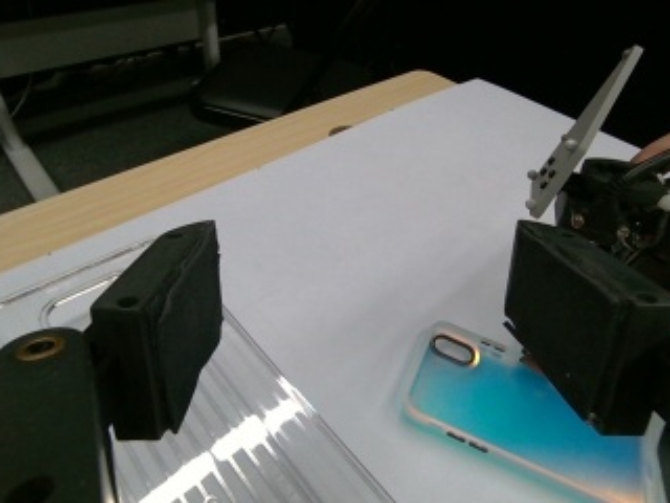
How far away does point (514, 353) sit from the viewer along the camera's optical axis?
32.5 cm

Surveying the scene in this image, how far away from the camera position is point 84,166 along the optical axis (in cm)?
150.5

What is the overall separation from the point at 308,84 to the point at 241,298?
653mm

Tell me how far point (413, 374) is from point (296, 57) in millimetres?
1057

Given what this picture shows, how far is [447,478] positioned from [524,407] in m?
0.07

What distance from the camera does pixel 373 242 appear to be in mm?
395

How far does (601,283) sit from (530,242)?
0.02 metres

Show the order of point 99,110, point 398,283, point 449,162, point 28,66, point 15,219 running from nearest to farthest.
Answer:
point 398,283 < point 15,219 < point 449,162 < point 28,66 < point 99,110

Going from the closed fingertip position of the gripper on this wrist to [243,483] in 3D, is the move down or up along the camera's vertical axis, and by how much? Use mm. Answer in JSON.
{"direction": "down", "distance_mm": 124}

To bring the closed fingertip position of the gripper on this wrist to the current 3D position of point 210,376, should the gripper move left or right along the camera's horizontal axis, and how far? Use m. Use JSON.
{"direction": "left", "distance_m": 0.090}

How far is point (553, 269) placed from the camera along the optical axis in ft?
0.29

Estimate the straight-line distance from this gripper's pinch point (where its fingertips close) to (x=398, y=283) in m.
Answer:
0.26

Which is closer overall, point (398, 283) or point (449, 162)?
point (398, 283)

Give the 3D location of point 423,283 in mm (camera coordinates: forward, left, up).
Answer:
(365, -72, -26)

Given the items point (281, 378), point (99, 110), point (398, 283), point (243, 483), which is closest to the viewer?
point (243, 483)

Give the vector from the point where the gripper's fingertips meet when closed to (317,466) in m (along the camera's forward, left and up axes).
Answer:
(0.145, 0.020, -0.120)

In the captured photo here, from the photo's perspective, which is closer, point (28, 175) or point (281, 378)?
point (281, 378)

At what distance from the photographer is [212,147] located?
0.52m

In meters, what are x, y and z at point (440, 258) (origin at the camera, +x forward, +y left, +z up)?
(0.388, -0.090, -0.006)

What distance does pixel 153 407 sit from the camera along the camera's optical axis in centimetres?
7.2

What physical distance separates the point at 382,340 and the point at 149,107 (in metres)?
1.79

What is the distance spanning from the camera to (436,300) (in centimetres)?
35.4

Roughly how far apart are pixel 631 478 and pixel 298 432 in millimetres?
199

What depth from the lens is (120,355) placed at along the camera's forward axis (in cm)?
6.9

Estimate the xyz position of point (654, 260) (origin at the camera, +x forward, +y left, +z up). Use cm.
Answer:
(21.4, -15.2, -0.4)

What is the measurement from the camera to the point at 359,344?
0.32 m

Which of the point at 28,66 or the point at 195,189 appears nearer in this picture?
the point at 195,189
